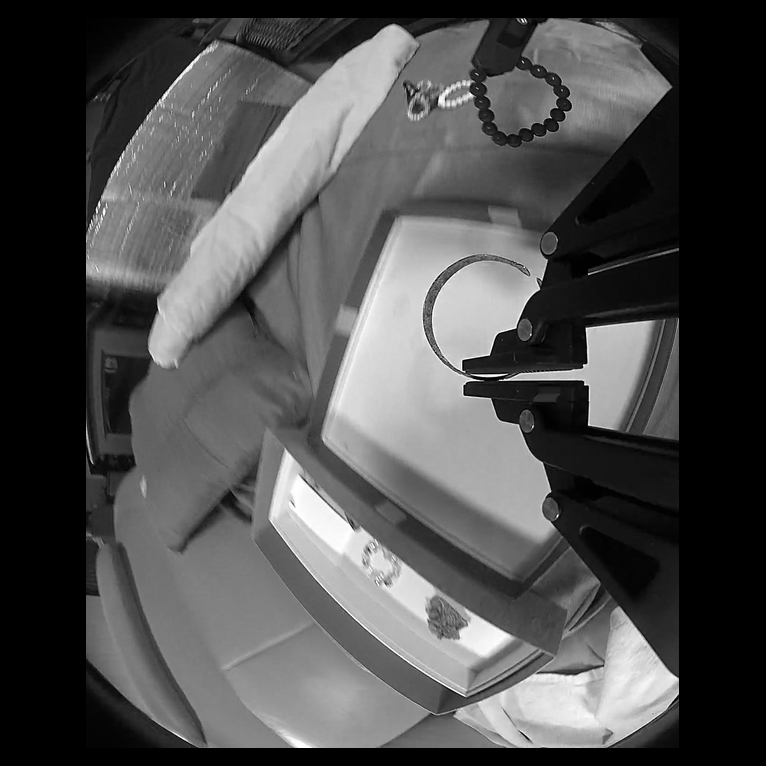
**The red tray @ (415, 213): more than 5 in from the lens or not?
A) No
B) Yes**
B

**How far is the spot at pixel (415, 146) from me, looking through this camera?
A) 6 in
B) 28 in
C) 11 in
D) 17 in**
C

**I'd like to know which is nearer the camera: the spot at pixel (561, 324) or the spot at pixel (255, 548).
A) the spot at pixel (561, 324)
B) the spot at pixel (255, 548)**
A

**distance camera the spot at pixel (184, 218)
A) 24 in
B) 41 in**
A

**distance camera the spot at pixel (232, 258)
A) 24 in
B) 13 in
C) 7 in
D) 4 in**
B

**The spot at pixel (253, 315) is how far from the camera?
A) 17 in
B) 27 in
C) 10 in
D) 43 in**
A

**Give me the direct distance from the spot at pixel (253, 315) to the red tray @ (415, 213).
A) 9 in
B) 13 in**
B

